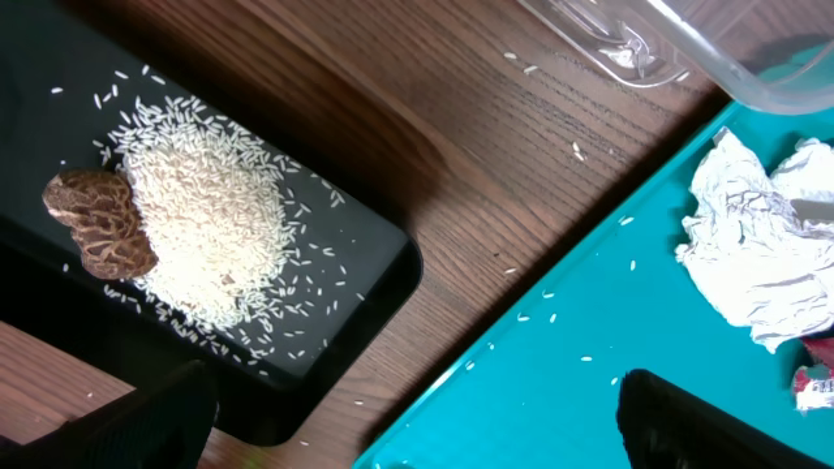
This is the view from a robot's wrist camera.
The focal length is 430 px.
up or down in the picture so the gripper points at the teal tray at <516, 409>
down

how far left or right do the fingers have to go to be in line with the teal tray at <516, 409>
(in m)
right 0.069 metres

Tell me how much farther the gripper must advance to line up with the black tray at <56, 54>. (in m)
around 0.162 metres

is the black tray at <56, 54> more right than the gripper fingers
nope

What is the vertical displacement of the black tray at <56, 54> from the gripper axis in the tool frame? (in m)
up 0.061 metres

